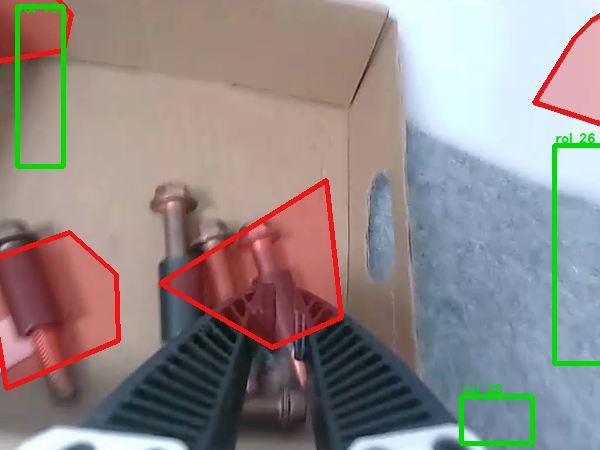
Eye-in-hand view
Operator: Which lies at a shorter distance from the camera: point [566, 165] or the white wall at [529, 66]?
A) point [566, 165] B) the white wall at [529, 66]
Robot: B
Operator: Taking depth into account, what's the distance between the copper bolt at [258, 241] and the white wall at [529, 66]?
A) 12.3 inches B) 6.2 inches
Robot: B
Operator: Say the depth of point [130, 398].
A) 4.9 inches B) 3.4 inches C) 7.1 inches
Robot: B
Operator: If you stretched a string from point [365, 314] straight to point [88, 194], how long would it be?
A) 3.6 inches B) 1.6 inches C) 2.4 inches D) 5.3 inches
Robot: D
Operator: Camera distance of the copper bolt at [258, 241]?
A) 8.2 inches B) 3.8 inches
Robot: A
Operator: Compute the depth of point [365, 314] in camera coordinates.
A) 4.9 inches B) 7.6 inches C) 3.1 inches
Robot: B
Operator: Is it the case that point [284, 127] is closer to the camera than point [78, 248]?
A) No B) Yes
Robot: A
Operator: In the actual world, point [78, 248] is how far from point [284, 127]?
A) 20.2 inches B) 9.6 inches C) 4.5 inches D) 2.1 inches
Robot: C
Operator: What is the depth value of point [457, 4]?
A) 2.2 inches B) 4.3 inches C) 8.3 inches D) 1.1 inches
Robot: C
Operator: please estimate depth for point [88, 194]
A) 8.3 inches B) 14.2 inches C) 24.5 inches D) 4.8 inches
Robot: A
